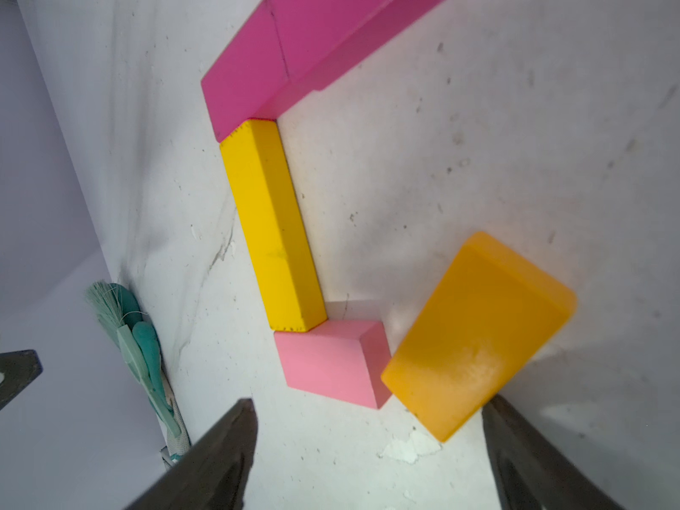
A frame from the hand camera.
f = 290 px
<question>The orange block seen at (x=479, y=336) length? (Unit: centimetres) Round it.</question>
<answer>about 6 centimetres</answer>
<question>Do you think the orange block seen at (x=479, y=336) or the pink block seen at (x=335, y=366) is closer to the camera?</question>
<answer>the orange block</answer>
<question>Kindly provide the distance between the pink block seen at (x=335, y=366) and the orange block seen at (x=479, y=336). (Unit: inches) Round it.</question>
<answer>about 3 inches</answer>
